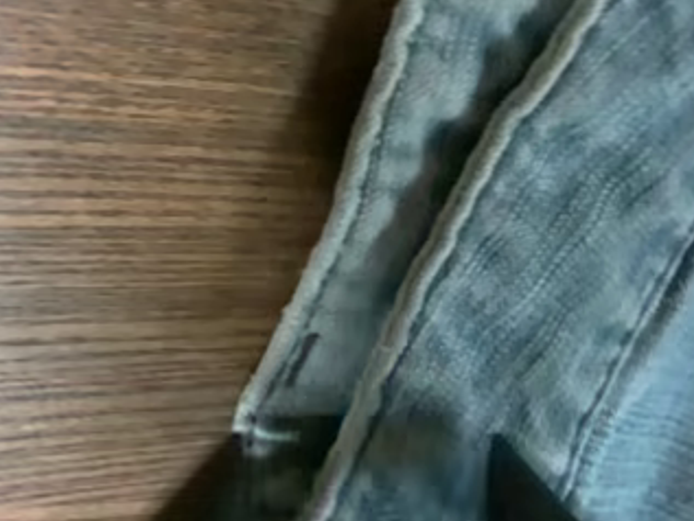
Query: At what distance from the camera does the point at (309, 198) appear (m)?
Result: about 0.10 m
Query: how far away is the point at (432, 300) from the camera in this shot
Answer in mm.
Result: about 99 mm
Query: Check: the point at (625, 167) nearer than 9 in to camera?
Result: yes
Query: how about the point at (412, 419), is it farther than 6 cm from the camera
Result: yes
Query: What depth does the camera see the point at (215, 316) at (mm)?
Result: about 104 mm
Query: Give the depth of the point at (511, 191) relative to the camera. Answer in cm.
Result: about 10 cm
